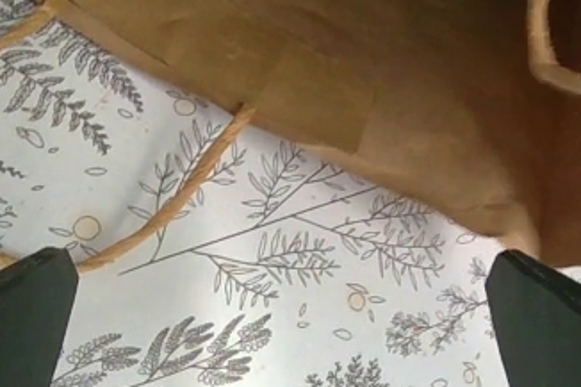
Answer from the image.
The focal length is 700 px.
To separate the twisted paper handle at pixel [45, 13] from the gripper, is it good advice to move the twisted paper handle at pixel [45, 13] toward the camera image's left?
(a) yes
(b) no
(a) yes
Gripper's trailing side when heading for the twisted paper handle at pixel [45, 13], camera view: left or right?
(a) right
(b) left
(a) right
